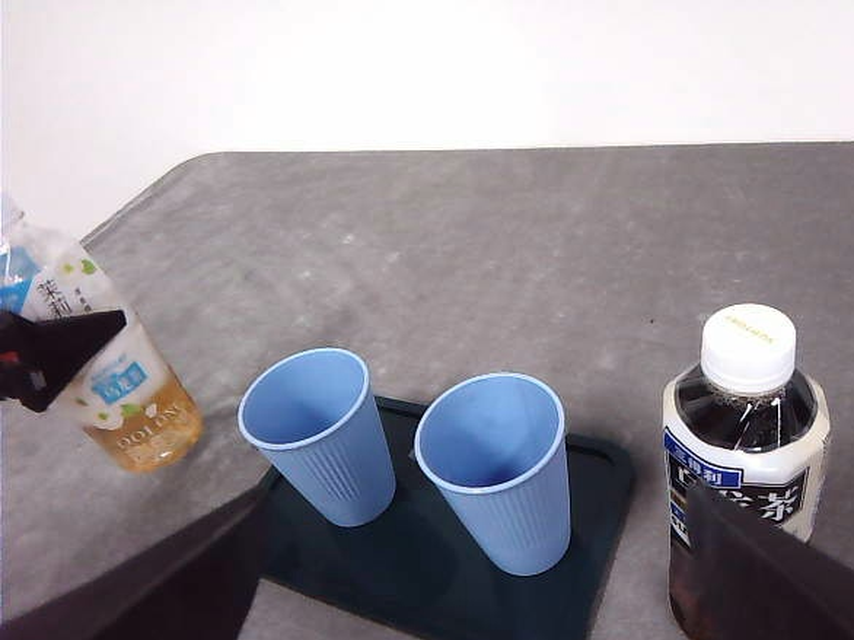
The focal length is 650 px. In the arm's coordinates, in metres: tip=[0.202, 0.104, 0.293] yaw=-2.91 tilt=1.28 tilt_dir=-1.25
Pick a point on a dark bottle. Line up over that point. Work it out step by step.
Dark bottle: pixel (743, 467)
Spot straight below the gripper: below the picture
Offset right in the picture ~ 0.069 m
Offset up in the picture ~ 0.081 m
Picture right, in the arm's axes = (cos(yaw), sin(yaw)) = (cos(-2.91), sin(-2.91)) = (-0.973, -0.230)
Picture up, in the arm's axes = (-sin(yaw), cos(yaw)) = (0.230, -0.973)
Move = offset right * picture right + offset up * picture up = 0.069 * (-0.973, -0.230) + 0.081 * (0.230, -0.973) = (-0.049, -0.095) m
New position = tip + move = (0.202, 0.104) + (-0.049, -0.095) = (0.153, 0.009) m
Length of the move = sqrt((-0.049)**2 + (-0.095)**2) = 0.107 m
Lined up to begin with (within 0.02 m)? 0.107 >= 0.02, so no
